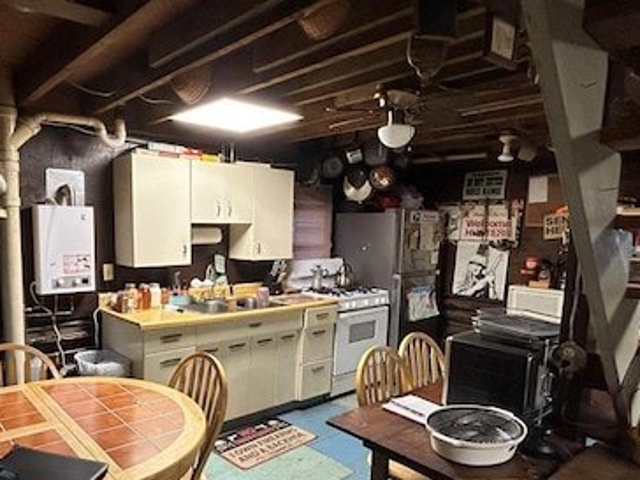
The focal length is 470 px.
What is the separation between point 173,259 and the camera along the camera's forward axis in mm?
3416

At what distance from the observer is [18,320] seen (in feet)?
8.60

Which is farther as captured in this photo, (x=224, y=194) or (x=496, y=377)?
(x=224, y=194)

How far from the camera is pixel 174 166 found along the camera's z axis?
3.39m

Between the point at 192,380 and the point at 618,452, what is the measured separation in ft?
5.48

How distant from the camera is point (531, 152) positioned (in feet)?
13.7

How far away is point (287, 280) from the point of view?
4401mm

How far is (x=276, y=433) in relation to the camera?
10.9 ft

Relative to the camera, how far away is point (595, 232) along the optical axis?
1.49 metres

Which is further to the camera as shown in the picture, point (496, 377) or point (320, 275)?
point (320, 275)

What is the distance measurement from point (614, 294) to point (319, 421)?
8.20ft

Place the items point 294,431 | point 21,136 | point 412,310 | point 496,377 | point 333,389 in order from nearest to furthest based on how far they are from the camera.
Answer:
point 496,377 < point 21,136 < point 294,431 < point 333,389 < point 412,310

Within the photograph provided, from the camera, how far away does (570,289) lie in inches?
78.0

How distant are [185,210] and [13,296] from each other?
1349mm

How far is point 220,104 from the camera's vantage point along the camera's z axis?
267 centimetres

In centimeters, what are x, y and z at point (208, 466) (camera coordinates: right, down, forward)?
(-70, 141, 274)

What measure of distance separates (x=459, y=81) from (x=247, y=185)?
1.79m

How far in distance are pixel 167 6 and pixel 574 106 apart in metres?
1.31

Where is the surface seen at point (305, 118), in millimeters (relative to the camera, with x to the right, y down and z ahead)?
(-143, -834, 3422)

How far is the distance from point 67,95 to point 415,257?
3323 millimetres

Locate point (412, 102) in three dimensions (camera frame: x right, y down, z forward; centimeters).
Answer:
(41, -65, 250)

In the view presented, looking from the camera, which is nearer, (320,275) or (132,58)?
(132,58)

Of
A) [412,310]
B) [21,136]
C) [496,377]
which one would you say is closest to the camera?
[496,377]
